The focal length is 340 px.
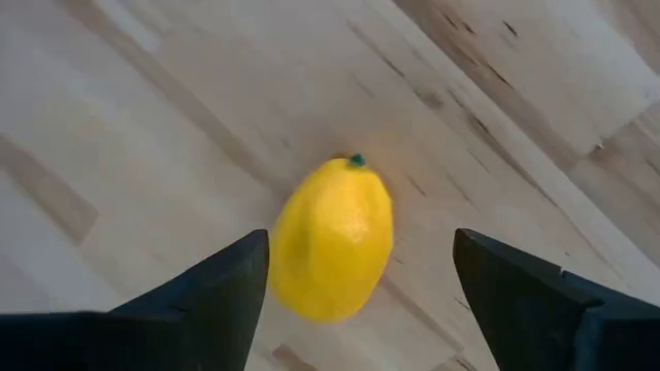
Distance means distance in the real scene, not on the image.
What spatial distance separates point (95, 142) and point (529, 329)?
20.5 centimetres

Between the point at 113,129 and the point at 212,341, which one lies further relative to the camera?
the point at 113,129

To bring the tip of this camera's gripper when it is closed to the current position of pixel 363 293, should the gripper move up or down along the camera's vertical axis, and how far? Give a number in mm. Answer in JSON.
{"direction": "down", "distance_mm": 24}

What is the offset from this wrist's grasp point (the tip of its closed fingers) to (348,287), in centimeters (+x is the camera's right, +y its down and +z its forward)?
(-0.6, 2.0, 1.8)

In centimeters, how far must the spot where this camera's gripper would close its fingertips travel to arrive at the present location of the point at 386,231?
2.5

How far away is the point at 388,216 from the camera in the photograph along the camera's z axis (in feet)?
0.441

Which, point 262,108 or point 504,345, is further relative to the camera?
point 262,108

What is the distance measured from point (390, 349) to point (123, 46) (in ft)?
0.660

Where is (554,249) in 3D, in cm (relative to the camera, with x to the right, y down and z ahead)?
(9.5, 2.7, 14.5)

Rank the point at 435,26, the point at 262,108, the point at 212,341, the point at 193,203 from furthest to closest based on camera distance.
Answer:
the point at 193,203, the point at 262,108, the point at 435,26, the point at 212,341

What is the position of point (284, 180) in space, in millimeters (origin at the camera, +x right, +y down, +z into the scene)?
(-25, -3, 160)

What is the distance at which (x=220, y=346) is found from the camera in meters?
0.070

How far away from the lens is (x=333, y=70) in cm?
14.1

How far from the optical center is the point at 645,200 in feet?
0.435

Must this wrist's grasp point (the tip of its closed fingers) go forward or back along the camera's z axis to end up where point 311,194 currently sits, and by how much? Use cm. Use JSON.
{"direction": "forward", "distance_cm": 1.9}

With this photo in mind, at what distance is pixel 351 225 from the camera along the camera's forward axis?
123mm

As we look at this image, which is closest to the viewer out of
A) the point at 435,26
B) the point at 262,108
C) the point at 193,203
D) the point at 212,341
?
the point at 212,341

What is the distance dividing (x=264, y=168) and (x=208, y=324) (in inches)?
4.06

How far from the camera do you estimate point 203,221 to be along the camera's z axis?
0.176m

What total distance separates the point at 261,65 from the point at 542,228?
0.463 ft

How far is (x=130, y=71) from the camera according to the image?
0.159m

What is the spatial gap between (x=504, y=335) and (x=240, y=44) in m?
0.144

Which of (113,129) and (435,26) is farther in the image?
(113,129)

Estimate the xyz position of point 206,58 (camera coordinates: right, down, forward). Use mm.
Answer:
(-58, -58, 150)

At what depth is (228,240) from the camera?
0.177 m

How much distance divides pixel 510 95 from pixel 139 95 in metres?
0.167

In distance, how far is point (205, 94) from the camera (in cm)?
15.5
